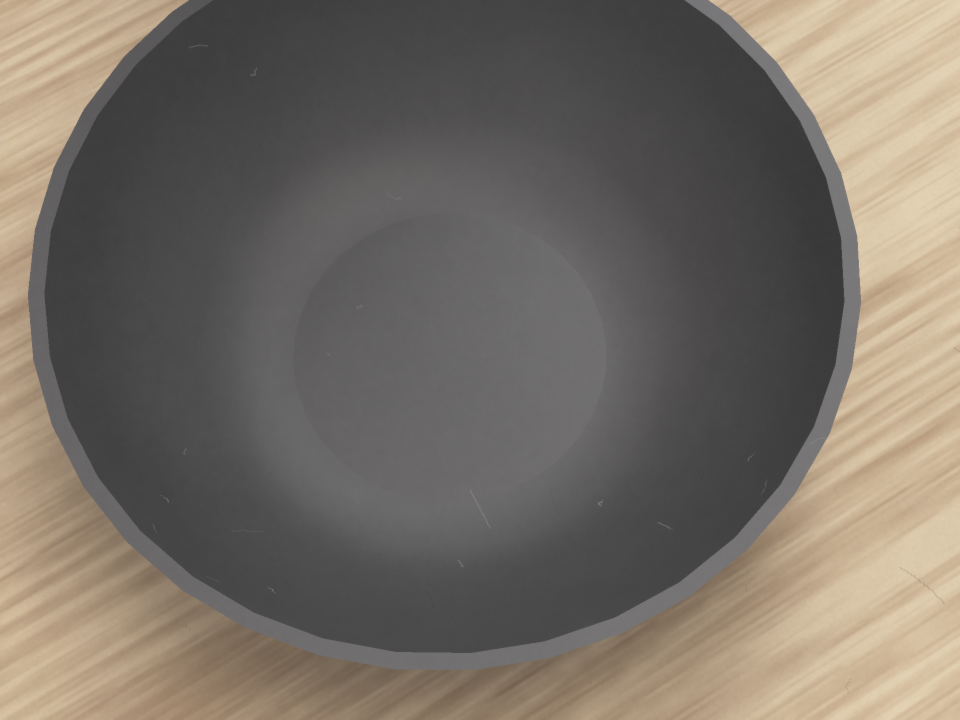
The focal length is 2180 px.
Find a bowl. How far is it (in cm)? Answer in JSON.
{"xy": [444, 314], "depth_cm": 43.7}
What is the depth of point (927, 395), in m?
0.43
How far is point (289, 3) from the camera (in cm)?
42.9
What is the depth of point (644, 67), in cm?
43.2
